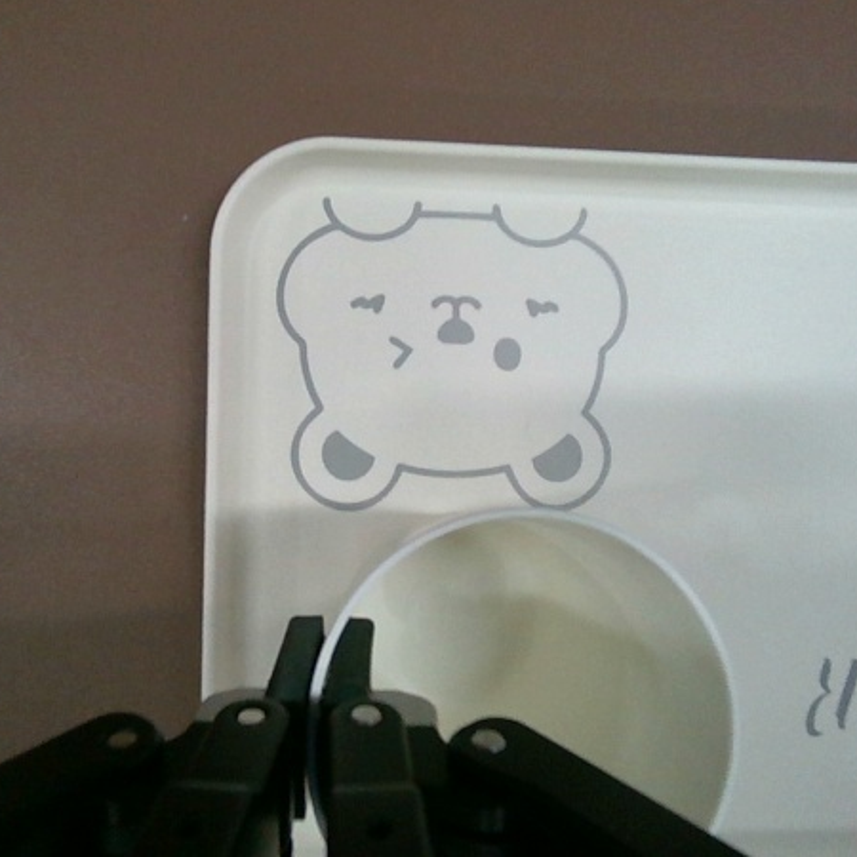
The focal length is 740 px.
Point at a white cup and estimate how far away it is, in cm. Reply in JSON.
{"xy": [558, 659], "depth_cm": 20.3}
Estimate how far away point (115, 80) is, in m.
0.215
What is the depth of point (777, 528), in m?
0.224
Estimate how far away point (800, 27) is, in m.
0.231
